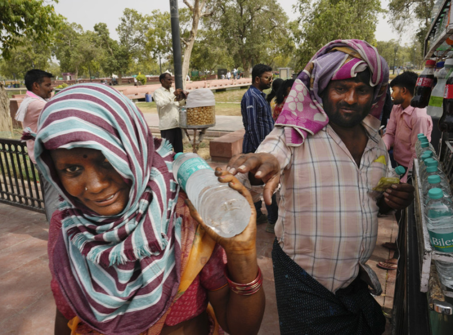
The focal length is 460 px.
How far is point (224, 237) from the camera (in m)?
0.997
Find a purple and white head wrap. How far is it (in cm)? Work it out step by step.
Location: (318, 79)
Endpoints: (276, 125), (375, 48)
Apparent size = √((375 − 276)² + (125 − 48)²) = 125 px
Physical size ≈ 37.7 cm
Depth = focal length × physical size ÷ apparent size = 460 × 37.7 ÷ 125 = 138.7 cm
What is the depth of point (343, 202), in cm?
133.9
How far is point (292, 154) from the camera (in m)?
1.366
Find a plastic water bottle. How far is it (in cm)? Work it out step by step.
Location: (211, 196)
Endpoints: (175, 154), (242, 230)
Apparent size = √((242 − 175)² + (230 − 154)²) = 101 px
Physical size ≈ 22.3 cm
Depth = focal length × physical size ÷ apparent size = 460 × 22.3 ÷ 101 = 101.6 cm
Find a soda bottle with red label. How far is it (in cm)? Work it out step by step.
Location: (424, 86)
Endpoints: (417, 107), (431, 60)
Apparent size = √((431 − 417)² + (107 − 60)²) = 49 px
Physical size ≈ 18.8 cm
Depth = focal length × physical size ÷ apparent size = 460 × 18.8 ÷ 49 = 176.5 cm
